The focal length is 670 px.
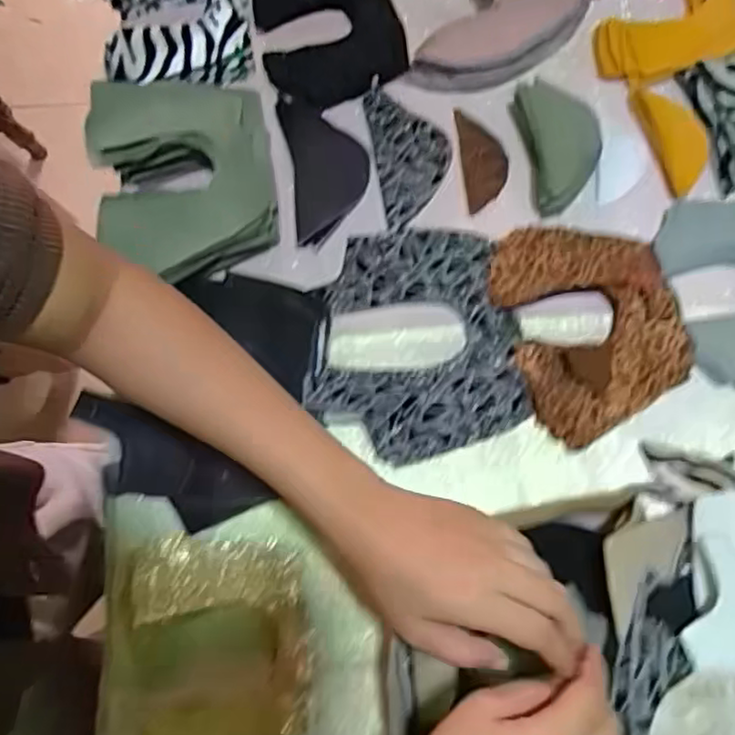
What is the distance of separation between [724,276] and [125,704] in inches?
23.16

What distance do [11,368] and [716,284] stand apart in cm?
111.2

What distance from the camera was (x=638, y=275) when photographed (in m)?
0.56

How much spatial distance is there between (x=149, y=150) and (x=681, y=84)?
0.49 m

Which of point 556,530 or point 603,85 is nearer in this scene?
point 556,530

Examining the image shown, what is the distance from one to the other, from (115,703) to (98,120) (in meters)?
0.45

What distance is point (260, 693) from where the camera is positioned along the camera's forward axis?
488mm

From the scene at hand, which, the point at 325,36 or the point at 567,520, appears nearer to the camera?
the point at 567,520

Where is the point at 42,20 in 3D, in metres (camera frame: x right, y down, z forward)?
(-0.771, -0.823, 1.575)

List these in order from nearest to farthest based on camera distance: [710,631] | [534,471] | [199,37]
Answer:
[710,631] → [534,471] → [199,37]

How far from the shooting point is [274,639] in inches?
19.54

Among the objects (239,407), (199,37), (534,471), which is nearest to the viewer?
(239,407)

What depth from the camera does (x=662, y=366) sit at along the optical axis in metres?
0.54

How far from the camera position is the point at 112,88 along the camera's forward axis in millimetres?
561

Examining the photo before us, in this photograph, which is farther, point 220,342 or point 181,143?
point 181,143

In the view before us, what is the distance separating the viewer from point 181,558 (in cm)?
51.7

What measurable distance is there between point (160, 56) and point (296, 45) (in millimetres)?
131

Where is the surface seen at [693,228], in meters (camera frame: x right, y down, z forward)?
(0.288, -0.123, 0.594)

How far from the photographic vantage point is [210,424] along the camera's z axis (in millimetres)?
378

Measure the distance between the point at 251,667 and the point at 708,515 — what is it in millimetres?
346

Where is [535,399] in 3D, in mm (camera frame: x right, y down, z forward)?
(134, 25, 541)

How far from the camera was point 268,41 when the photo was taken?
25.50 inches

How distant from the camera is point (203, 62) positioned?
60.4cm
